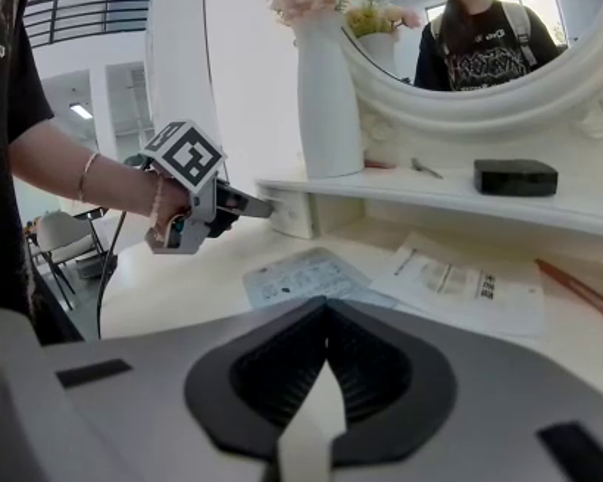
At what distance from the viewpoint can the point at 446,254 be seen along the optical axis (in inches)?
8.64

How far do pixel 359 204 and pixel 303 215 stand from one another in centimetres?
10.2

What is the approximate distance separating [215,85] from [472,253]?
41.83 inches

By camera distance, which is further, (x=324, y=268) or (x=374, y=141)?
(x=374, y=141)

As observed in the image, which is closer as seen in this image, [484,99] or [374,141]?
[484,99]

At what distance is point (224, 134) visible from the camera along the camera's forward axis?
87.7cm

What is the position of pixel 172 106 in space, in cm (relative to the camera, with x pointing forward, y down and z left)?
(78.3, -53.2, 56.6)

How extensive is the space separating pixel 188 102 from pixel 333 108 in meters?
0.876

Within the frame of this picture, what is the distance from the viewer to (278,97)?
0.460 metres

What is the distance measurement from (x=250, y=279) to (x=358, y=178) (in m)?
0.182

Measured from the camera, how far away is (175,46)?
681 mm

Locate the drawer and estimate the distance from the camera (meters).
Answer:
(290, 210), 0.342 meters

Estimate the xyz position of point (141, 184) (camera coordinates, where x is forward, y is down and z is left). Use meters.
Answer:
(0.241, -0.059, 0.195)

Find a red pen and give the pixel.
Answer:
(589, 293)

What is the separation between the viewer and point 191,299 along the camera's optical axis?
0.259 metres

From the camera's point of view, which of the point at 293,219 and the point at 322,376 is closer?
the point at 322,376

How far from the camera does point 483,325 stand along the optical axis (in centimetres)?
13.8

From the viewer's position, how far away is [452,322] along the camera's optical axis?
0.498 ft

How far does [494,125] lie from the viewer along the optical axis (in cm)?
15.6
